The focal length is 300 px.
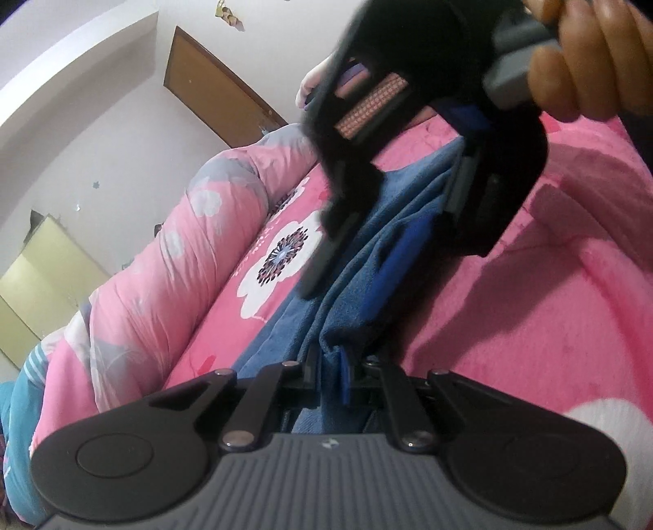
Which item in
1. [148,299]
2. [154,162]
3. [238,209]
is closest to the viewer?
[148,299]

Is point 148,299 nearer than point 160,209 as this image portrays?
Yes

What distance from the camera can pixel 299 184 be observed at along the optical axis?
3.195 feet

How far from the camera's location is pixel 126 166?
6.962ft

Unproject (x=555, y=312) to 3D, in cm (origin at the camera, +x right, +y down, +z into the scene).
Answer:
(10.4, 1.5, 11.1)

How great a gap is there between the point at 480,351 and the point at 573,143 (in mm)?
182

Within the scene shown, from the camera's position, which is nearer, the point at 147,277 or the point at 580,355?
the point at 580,355

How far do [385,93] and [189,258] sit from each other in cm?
64.9

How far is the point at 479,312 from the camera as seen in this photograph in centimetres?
14.8

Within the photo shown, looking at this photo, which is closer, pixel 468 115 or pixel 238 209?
pixel 468 115

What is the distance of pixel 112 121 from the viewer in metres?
1.995

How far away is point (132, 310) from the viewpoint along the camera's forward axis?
54.1 centimetres

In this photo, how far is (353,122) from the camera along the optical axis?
10.4 cm

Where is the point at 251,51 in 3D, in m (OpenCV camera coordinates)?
(-0.514, -1.519, 1.569)

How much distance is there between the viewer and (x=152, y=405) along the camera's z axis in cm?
6.8

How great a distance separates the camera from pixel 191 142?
2452mm

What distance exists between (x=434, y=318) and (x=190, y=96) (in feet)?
9.795

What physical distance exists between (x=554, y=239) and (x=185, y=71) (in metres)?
2.862

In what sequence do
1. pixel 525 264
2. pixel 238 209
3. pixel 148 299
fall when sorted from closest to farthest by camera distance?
pixel 525 264, pixel 148 299, pixel 238 209

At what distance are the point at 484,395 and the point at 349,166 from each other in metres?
0.091

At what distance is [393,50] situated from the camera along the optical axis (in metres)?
0.089

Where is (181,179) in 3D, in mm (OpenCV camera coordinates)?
(-1319, -895, 2414)

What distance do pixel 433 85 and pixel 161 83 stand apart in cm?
331.5
